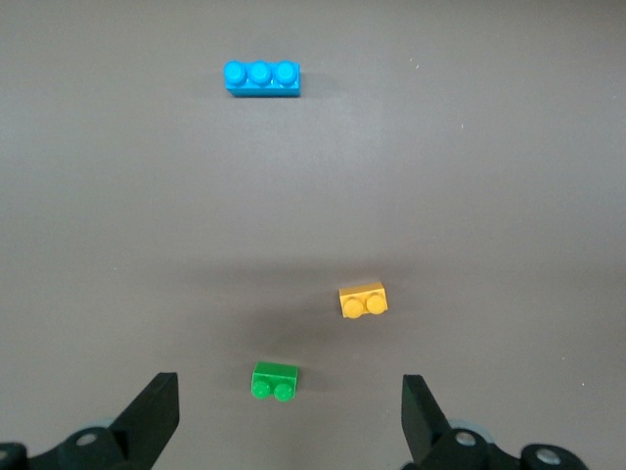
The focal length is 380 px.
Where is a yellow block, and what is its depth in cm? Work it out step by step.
Location: (359, 299)
Edge pixels: (341, 304), (386, 296)
Apparent size = sqrt((386 - 341)^2 + (304 - 296)^2) = 46 px
Real size ≈ 5.9 cm
Distance from the camera = focal length * real size / apparent size = 380 * 5.9 / 46 = 48.7 cm
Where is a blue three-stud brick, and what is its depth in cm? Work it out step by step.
Location: (248, 78)
Edge pixels: (225, 78), (299, 78)
Apparent size = 299 - 225 = 74 px
Real size ≈ 9.2 cm
Distance from the camera = focal length * real size / apparent size = 380 * 9.2 / 74 = 47.2 cm
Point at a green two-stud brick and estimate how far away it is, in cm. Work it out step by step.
Location: (272, 379)
Edge pixels: (253, 379), (296, 383)
Apparent size = sqrt((296 - 253)^2 + (383 - 379)^2) = 43 px
Real size ≈ 6.1 cm
Distance from the camera = focal length * real size / apparent size = 380 * 6.1 / 43 = 53.9 cm
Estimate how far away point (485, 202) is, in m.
0.536
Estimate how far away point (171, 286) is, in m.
0.553
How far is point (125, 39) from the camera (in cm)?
50.7
